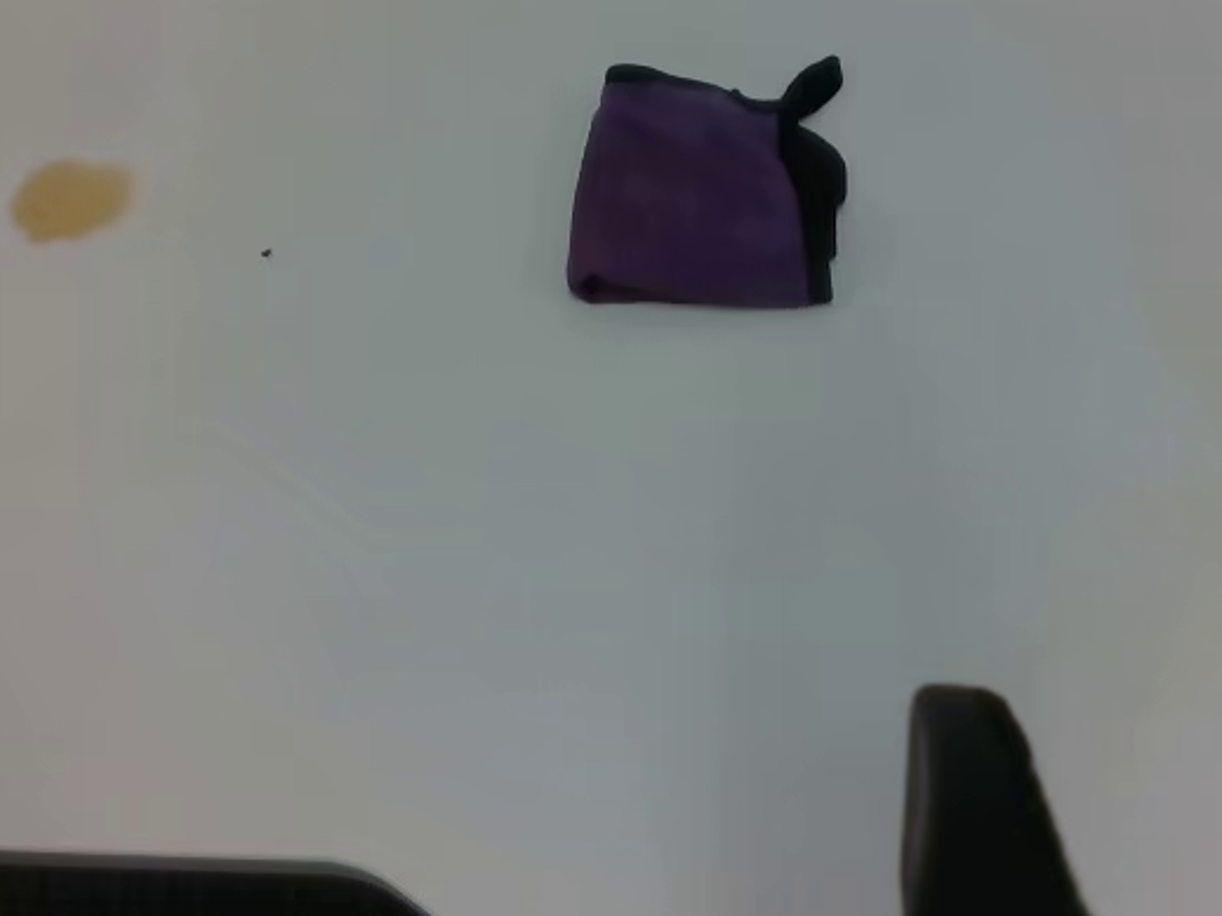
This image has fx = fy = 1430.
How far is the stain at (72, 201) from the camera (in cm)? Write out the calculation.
Physical size ≈ 4.9 cm
Edges: (12, 201), (128, 201)
Apparent size = 128 − 12 = 116 px
Depth = focal length × physical size ÷ apparent size = 1430 × 4.9 ÷ 116 = 60.4 cm
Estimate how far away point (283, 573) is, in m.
0.525
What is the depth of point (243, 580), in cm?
52.3
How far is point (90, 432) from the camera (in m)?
0.556
